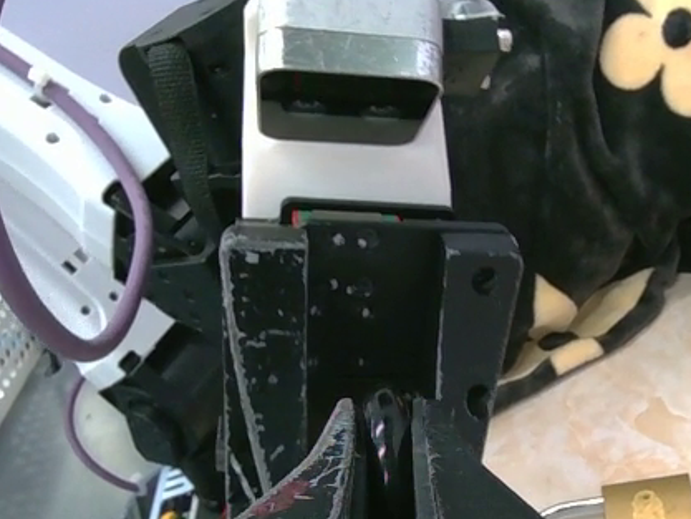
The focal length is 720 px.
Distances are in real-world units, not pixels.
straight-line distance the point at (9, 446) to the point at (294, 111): 0.657 meters
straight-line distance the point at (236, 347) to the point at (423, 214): 0.063 meters
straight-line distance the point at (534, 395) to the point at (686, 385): 0.103 meters
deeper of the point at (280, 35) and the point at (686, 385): the point at (686, 385)
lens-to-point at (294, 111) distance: 0.179 meters
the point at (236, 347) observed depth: 0.184 meters
